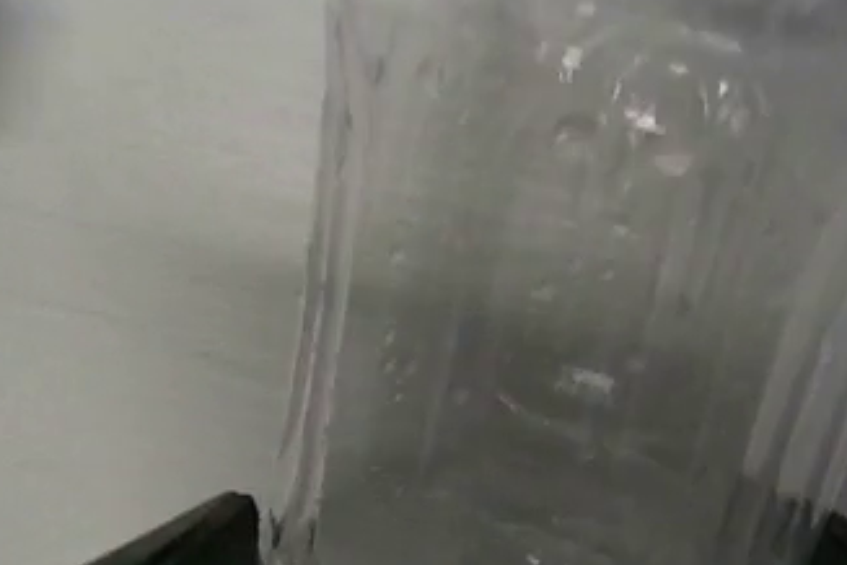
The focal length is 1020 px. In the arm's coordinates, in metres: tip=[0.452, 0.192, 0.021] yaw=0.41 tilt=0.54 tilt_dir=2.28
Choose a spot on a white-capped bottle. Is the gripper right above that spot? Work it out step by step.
White-capped bottle: at (589, 423)
Spot straight below the gripper: (521, 518)
Offset right in the picture ≈ 0.009 m
Offset up in the picture ≈ 0.016 m
Picture right, in the arm's axes = (cos(yaw), sin(yaw)) = (cos(0.41), sin(0.41)) = (0.917, 0.399)
Picture up, in the arm's axes = (-sin(yaw), cos(yaw)) = (-0.399, 0.917)
Move = offset right × picture right + offset up × picture up = 0.009 × (0.917, 0.399) + 0.016 × (-0.399, 0.917) = (0.002, 0.018) m
Target = tip + move = (0.452, 0.192) + (0.002, 0.018) = (0.454, 0.210) m
Distance to move = √(0.002² + 0.018²) = 0.018 m
Lined up (within 0.02 m)? 0.018 < 0.02, so yes
